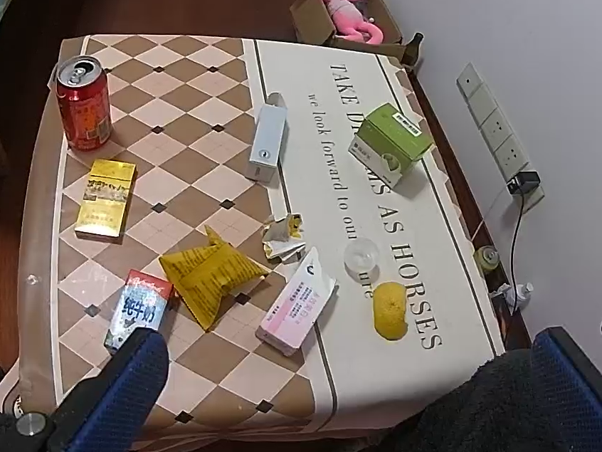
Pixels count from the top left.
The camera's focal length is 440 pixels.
how far away is the pink toy from the camera in this shot
Reply in plain English.
Answer:
The pink toy sits 1261 mm from the camera.
is the green box over 30 mm wide
Write 1 for yes and 0 for no.
Answer:
1
For the log: distance between the green box seen at (x=386, y=144) and the pink toy seen at (x=351, y=25)? Reply in plain English.
Answer:
Between the green box seen at (x=386, y=144) and the pink toy seen at (x=351, y=25), the distance is 842 mm.
Which is nearest the camera out of the red can and the green box? Reply in plain English.
Answer:
Between the red can and the green box, the one more in the foreground is the red can.
